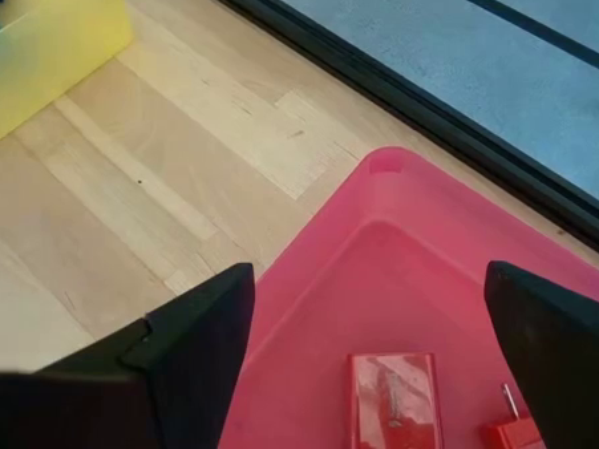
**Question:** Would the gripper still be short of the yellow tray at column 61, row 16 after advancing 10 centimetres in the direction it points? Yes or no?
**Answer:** yes

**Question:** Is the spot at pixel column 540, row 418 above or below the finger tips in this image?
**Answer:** In the image, the spot at pixel column 540, row 418 is below the finger tips.

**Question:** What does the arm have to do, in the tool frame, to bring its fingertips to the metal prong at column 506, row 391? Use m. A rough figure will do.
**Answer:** Shift 0.08 metres right, 0.12 metres down and 0.09 metres forward.

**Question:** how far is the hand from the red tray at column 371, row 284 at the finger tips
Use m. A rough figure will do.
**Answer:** It measures 0.16 metres.

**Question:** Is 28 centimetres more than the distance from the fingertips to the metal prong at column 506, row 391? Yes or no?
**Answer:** yes

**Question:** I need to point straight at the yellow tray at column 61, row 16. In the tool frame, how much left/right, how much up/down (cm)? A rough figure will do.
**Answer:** You'd move 19 centimetres left and 8 centimetres up.

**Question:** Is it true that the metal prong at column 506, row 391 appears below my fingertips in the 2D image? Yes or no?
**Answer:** Yes.

